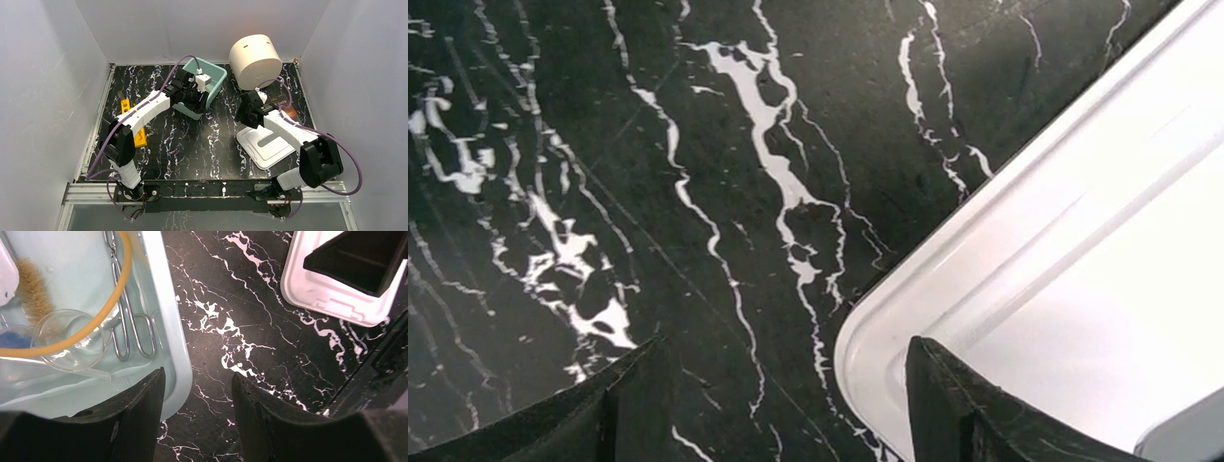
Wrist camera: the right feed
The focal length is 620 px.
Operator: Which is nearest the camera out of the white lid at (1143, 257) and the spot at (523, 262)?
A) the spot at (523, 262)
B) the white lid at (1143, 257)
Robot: B
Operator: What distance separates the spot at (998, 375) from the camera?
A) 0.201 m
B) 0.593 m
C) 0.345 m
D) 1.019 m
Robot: A
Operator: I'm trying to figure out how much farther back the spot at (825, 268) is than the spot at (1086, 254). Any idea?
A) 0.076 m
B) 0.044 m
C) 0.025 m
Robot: B
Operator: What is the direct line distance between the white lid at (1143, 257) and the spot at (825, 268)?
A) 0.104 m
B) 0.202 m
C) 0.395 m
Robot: A
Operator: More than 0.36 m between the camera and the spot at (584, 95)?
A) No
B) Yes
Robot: A
